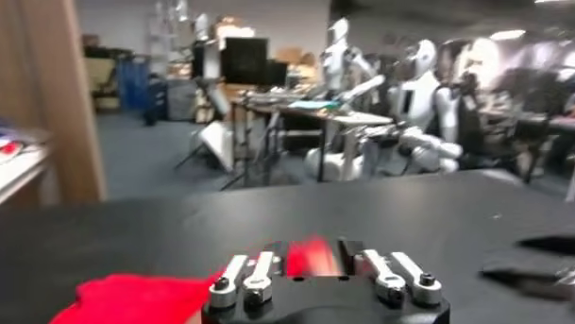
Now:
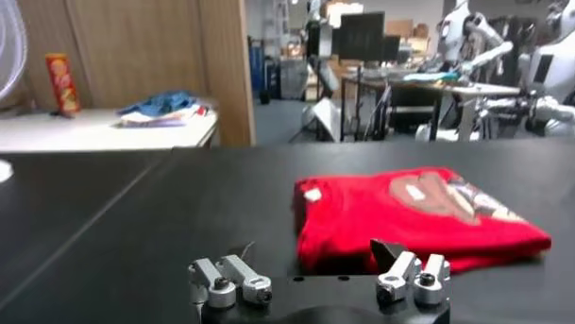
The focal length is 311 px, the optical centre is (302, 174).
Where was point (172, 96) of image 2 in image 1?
out of view
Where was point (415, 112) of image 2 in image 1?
[306, 136]
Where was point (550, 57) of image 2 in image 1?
[412, 92]
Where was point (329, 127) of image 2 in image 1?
[219, 153]
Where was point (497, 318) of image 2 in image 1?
out of view
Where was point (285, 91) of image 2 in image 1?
[174, 111]
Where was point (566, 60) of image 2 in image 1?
[423, 96]
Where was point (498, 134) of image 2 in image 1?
[378, 155]
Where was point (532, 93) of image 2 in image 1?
[401, 123]
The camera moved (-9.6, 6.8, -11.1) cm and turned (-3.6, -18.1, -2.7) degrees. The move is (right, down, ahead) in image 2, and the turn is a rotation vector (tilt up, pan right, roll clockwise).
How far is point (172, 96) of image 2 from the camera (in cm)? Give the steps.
Same point in image 1: out of view, so can't triangulate
Depth ≈ 101.2 cm
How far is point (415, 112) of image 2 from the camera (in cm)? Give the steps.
Same point in image 1: (306, 136)
Lens distortion: small
With the camera's turn undone = (306, 136) rotated by (3.6, 18.1, 2.7) degrees = (411, 116)
Parallax in x = 411 - 415 = -4 px, too small to triangulate
Depth ≈ 398.1 cm
